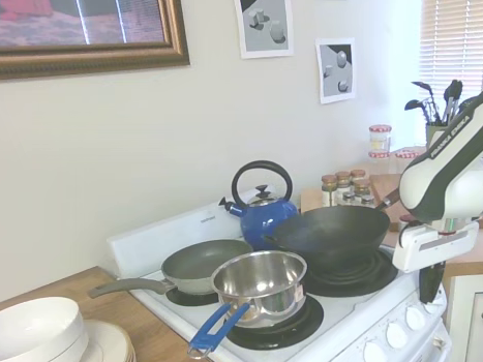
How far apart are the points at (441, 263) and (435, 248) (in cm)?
5.3
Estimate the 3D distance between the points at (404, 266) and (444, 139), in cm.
26.1
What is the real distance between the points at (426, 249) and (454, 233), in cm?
6.2
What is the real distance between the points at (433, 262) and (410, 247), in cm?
8.5
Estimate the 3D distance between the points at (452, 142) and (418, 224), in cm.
22.1
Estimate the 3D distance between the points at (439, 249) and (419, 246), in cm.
5.6
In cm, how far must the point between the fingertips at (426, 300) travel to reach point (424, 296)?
1.6
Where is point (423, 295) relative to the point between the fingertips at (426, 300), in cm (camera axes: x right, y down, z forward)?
-0.9, -1.2, -0.9
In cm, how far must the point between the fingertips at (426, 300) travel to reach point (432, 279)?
5.8
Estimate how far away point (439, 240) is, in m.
0.761
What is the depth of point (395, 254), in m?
0.746
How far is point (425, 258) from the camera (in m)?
0.752
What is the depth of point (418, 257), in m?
0.740
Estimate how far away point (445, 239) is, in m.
0.770
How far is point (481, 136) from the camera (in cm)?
49.7
